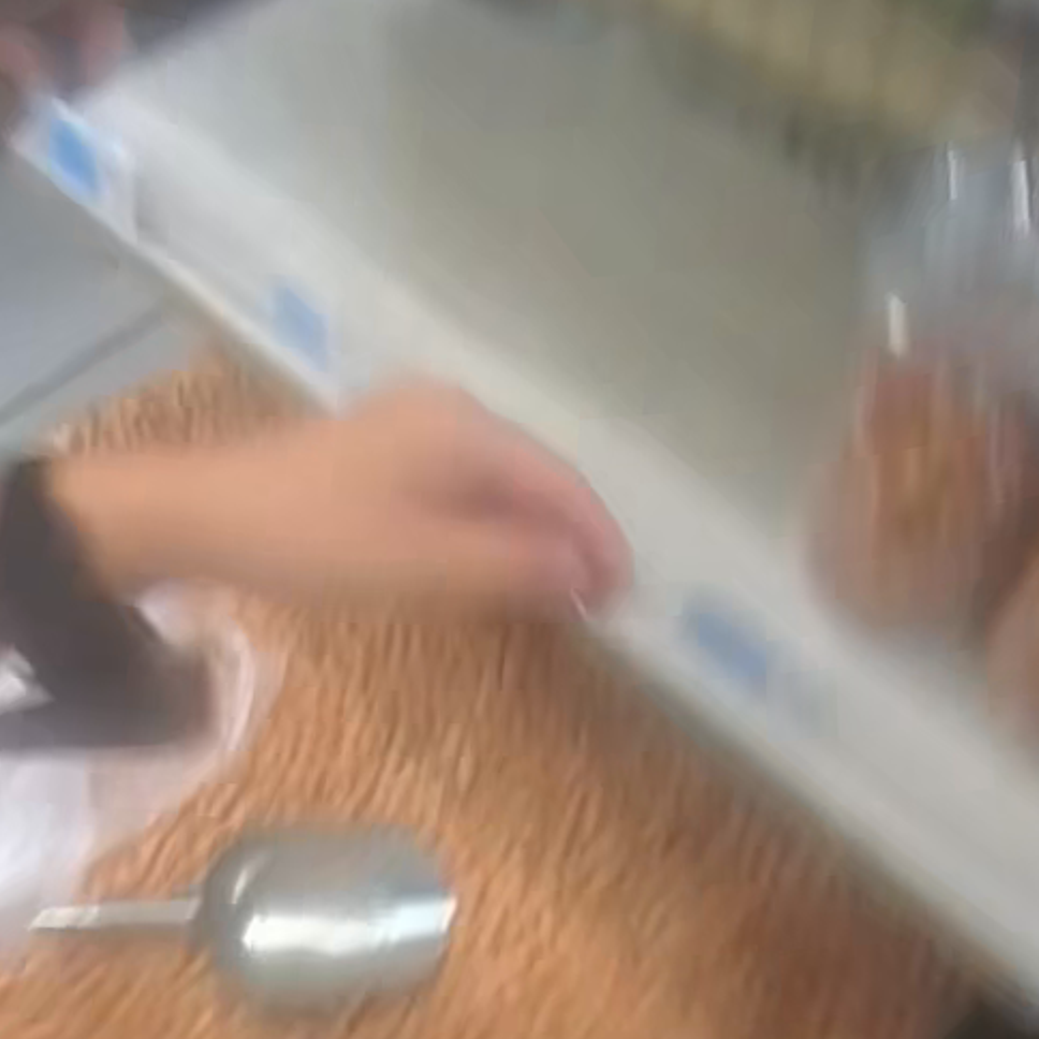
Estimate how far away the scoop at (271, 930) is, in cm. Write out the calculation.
Edges: (31, 922), (455, 922)
Actual size ≈ 23.7 cm
Size in pixels = 455 - 31 = 424 px
Focal length ≈ 1250 px
Depth = focal length * actual size / size in pixels = 1250 * 23.7 / 424 = 69.9 cm
